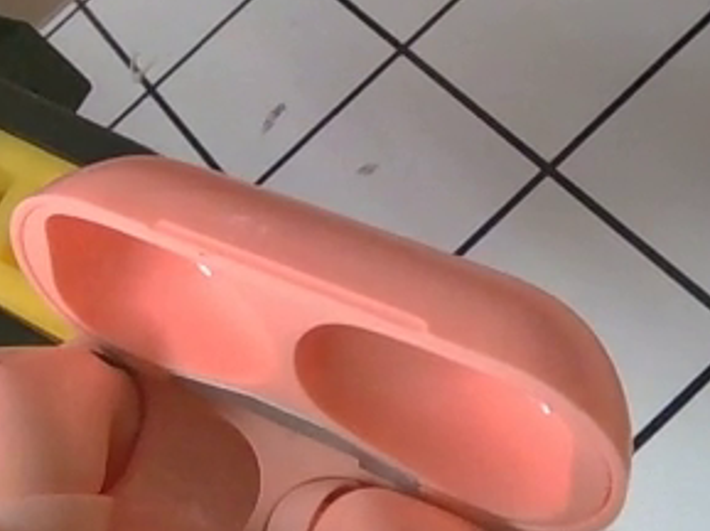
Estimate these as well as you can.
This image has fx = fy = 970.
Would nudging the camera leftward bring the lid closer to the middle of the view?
no
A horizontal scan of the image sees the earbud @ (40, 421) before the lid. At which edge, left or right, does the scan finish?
right
